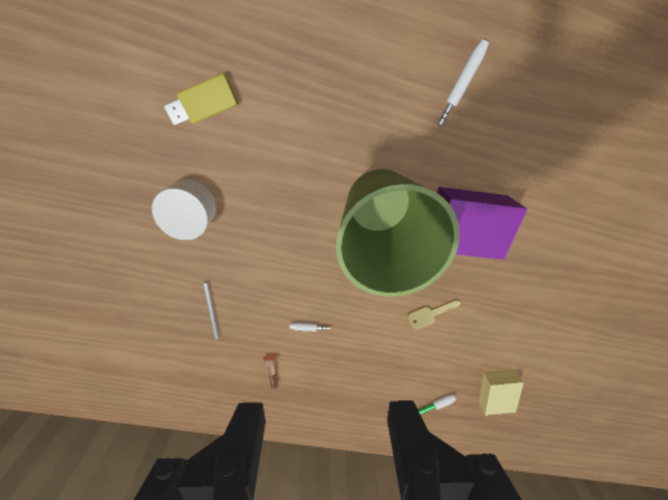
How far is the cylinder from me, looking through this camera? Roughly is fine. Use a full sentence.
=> The cylinder lies at roughly 9 in from the camera.
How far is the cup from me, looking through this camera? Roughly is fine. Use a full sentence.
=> The cup lies at roughly 10 in from the camera.
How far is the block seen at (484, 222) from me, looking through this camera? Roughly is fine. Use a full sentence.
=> The block seen at (484, 222) lies at roughly 10 in from the camera.
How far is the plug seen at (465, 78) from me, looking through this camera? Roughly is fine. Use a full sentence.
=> The plug seen at (465, 78) lies at roughly 8 in from the camera.
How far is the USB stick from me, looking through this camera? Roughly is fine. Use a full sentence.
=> The USB stick lies at roughly 9 in from the camera.
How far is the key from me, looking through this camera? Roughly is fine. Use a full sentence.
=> The key lies at roughly 13 in from the camera.
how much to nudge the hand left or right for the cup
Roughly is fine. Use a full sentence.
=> The lateral shift required before the jaws line up with the cup is 2 in to the right.
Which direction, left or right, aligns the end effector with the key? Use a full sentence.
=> With the gripper as reference, the key sits to the right.
